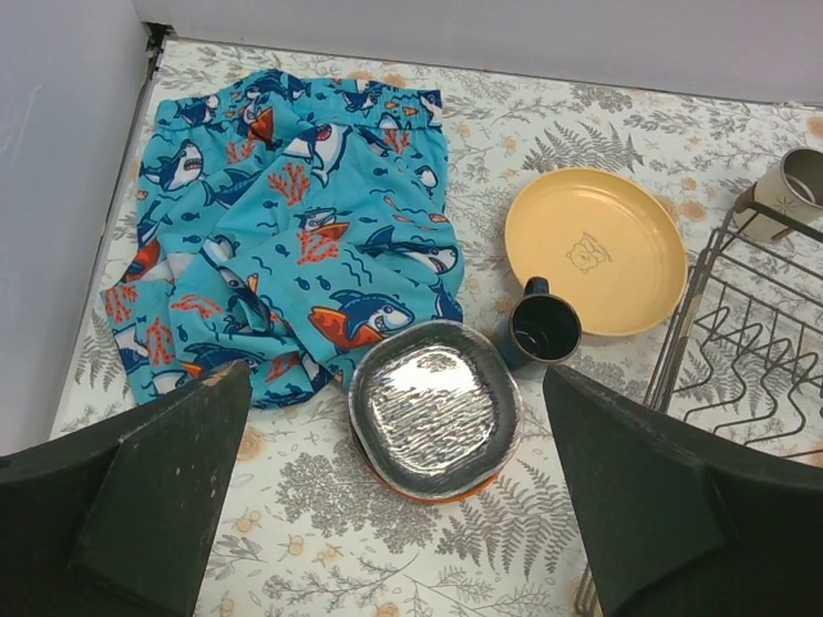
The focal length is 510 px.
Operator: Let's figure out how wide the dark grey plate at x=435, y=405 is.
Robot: about 5.7 in
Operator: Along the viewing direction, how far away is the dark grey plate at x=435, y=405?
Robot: about 17.8 in
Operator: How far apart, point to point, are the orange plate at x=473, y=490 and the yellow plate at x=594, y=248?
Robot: about 11.5 in
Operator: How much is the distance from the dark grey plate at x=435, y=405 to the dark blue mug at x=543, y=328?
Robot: about 5.1 in
